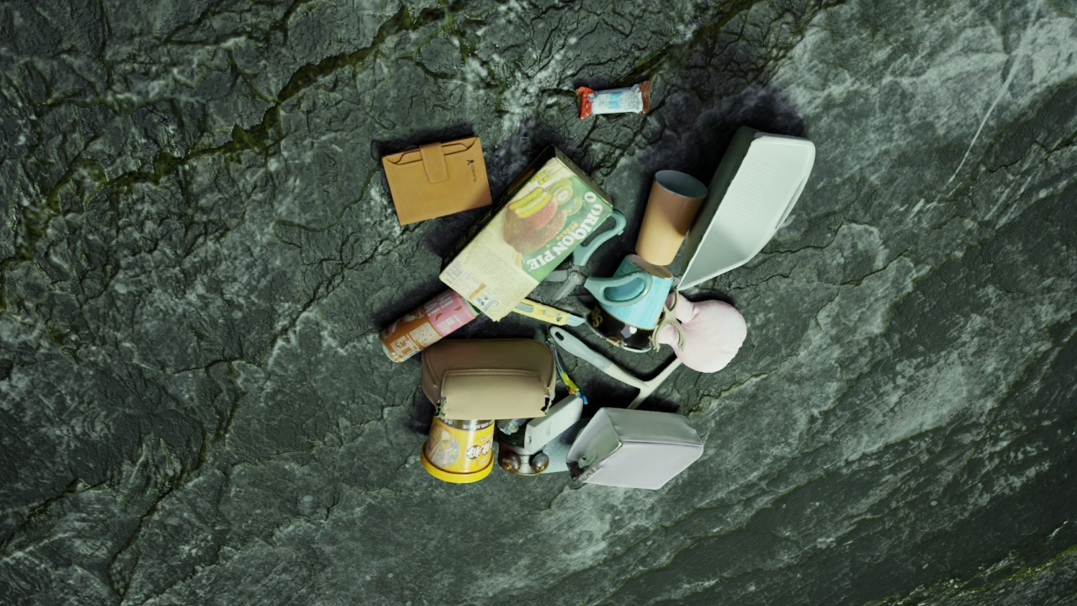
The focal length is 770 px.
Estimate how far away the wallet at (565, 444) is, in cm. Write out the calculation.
Opposite edges: (582, 418), (558, 472)
Physical size ≈ 10.5 cm
Size in the image = √((582 - 558)² + (472 - 418)²) = 59 px
Depth = focal length × physical size / size in the image = 770 × 10.5 / 59 = 137.0 cm
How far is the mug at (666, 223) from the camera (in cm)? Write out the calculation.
Opposite edges: (685, 173), (642, 259)
Physical size ≈ 13.9 cm
Size in the image = √((685 - 642)² + (259 - 173)²) = 96 px
Depth = focal length × physical size / size in the image = 770 × 13.9 / 96 = 111.5 cm
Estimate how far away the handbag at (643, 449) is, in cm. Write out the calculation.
Opposite edges: (572, 442), (702, 454)
Physical size ≈ 22.3 cm
Size in the image = √((702 - 572)² + (454 - 442)²) = 131 px
Depth = focal length × physical size / size in the image = 770 × 22.3 / 131 = 131.1 cm
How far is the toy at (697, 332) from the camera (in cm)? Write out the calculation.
Opposite edges: (662, 323), (742, 346)
Physical size ≈ 13.4 cm
Size in the image = √((742 - 662)² + (346 - 323)²) = 83 px
Depth = focal length × physical size / size in the image = 770 × 13.4 / 83 = 124.3 cm
